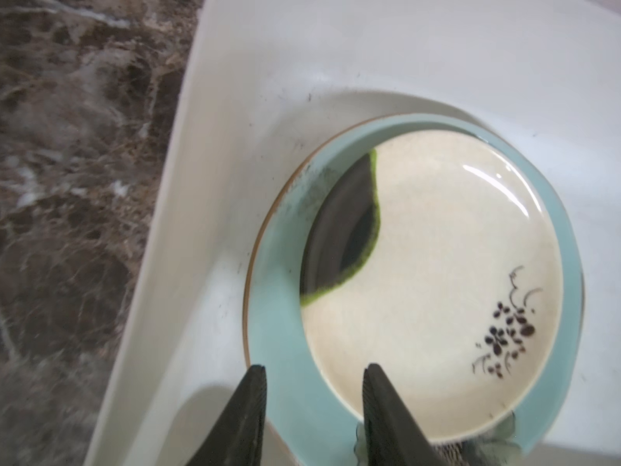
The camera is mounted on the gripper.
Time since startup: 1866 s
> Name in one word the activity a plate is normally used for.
Eating
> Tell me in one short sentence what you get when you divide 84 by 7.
Dividing 84 by 7 gives 12.
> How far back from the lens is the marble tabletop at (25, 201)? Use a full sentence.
Relative to the camera, the marble tabletop at (25, 201) sits at a depth of 0.138 m.
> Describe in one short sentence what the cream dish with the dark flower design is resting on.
The cream dish is resting on a light blue plate.
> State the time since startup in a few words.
1866 s
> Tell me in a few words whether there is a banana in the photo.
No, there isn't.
